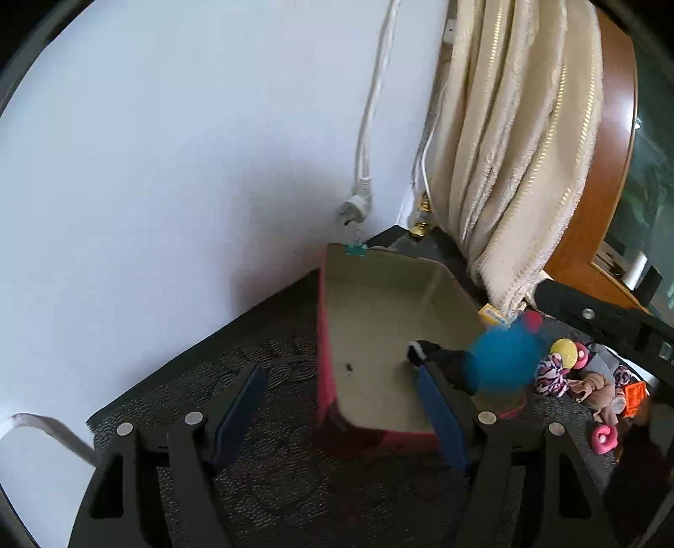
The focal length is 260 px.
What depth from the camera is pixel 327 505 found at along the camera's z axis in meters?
0.136

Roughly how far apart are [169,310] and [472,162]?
1.599 feet

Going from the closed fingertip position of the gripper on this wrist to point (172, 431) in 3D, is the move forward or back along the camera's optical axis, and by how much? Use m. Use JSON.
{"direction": "back", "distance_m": 0.071}

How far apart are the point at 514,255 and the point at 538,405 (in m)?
0.222

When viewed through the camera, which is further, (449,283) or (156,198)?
(449,283)

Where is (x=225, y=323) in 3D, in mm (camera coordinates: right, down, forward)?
(-122, 30, 255)

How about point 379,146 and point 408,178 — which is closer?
point 379,146

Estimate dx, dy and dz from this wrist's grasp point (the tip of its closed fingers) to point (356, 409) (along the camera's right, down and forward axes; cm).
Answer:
(1.4, 6.5, 7.7)

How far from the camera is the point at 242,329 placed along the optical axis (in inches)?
10.10

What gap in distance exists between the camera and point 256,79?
0.143 m

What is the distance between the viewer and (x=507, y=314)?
35.6cm

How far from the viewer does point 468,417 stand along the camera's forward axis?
7.1cm

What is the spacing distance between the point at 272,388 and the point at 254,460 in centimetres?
6.8

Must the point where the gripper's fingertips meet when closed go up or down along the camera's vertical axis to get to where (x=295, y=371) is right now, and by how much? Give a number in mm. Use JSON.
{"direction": "down", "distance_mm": 36}

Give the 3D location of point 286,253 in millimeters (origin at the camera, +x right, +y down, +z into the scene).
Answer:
(-64, -49, 302)

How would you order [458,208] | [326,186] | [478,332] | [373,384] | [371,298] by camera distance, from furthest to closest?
[458,208]
[371,298]
[326,186]
[478,332]
[373,384]

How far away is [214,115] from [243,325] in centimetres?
20.5

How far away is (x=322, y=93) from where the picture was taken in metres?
0.208

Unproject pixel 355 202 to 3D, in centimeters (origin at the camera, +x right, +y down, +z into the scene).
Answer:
(2.1, -13.1, 35.2)

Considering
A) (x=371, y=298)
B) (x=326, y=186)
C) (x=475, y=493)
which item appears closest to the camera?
(x=475, y=493)

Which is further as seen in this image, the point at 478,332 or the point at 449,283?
the point at 449,283

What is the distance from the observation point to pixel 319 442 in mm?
177

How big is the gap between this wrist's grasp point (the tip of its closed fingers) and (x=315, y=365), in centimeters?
11.6

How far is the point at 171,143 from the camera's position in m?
0.122

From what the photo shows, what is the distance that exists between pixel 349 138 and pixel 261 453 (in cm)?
34.9

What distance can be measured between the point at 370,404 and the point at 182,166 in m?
0.244

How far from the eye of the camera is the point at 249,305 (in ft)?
0.922
